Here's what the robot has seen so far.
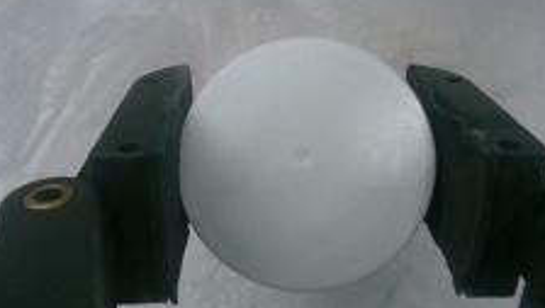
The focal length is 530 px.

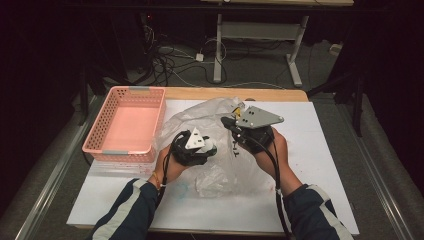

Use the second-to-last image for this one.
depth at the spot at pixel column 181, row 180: 0.09 m
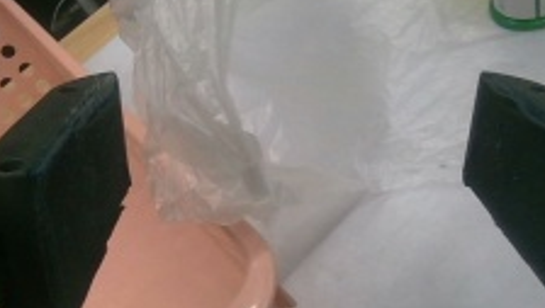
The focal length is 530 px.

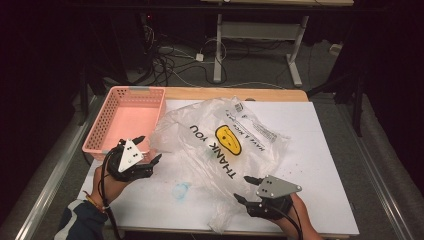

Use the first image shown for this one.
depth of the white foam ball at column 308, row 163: 0.09 m
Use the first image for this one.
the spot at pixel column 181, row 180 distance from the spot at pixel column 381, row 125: 0.04 m
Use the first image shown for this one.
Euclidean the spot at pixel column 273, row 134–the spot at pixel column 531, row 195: 0.04 m
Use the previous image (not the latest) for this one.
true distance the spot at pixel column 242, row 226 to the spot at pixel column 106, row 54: 0.29 m
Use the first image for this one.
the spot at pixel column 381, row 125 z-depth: 0.09 m
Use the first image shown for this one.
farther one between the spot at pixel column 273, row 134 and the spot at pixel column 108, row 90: the spot at pixel column 108, row 90
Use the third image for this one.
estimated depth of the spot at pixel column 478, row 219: 0.20 m
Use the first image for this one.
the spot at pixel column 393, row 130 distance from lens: 0.09 m
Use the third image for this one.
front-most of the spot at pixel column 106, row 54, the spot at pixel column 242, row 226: the spot at pixel column 242, row 226
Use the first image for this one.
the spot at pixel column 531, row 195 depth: 0.08 m
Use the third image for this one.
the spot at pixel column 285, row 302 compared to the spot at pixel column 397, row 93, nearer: the spot at pixel column 285, row 302
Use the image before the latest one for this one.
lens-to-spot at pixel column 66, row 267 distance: 0.08 m
